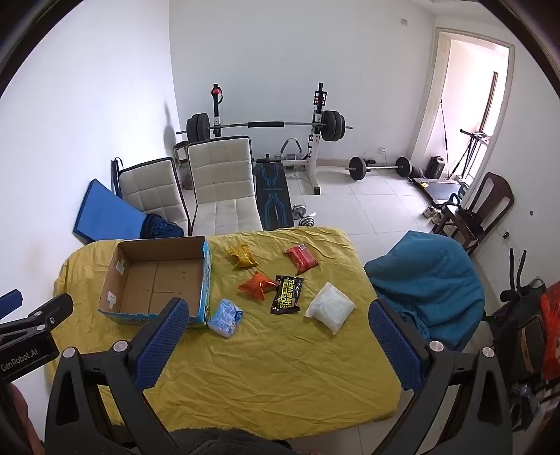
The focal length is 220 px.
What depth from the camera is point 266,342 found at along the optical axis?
52.4cm

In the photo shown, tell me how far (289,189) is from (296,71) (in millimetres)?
1273

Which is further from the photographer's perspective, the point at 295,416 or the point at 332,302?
the point at 332,302

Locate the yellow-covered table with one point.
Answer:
[280, 368]

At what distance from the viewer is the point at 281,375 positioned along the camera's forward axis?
0.47 metres

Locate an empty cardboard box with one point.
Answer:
(112,277)

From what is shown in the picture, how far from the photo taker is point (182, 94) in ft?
5.62

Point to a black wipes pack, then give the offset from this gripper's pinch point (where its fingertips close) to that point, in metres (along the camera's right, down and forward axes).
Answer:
[287, 294], offset (0.028, 0.127, 0.484)

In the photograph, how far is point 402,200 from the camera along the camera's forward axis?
2199 millimetres

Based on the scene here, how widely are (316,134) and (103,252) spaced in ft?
6.65

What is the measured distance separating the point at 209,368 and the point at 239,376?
0.266 feet

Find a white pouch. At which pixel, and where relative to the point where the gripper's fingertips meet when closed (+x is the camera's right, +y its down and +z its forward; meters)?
[331,308], offset (0.141, 0.149, 0.408)

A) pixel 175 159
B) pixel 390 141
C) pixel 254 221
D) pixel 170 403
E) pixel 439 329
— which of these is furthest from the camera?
pixel 390 141

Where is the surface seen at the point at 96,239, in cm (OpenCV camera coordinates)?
(-84.7, 0.7, 75.0)

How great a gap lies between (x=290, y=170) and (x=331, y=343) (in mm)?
2226

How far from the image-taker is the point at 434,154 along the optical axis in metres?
2.41

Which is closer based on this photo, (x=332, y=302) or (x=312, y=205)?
(x=332, y=302)

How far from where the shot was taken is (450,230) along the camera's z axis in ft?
6.08

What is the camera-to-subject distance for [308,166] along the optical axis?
7.824ft

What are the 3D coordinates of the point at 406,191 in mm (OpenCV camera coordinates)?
(1629, -592, 2335)

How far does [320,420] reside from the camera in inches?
14.99
